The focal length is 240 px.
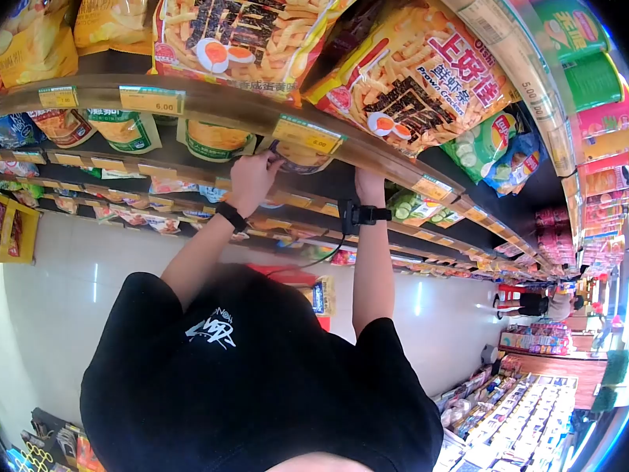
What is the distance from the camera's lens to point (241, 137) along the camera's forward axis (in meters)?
0.37

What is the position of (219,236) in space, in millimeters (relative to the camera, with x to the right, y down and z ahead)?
(-155, 0, 375)

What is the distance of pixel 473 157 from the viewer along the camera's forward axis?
0.36m

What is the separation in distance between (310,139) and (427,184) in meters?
0.21

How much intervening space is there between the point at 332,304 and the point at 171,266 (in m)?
0.76

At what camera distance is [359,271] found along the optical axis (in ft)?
1.44

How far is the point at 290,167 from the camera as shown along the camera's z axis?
470 mm

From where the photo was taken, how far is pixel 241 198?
0.38m

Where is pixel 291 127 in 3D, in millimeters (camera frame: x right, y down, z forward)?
(-27, -130, 269)

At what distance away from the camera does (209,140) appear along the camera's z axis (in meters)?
0.37

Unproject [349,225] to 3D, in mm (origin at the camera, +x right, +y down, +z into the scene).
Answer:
(69, -20, 472)

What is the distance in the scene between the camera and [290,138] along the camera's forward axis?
285mm

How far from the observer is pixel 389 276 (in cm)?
42.9

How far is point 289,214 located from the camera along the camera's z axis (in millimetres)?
897
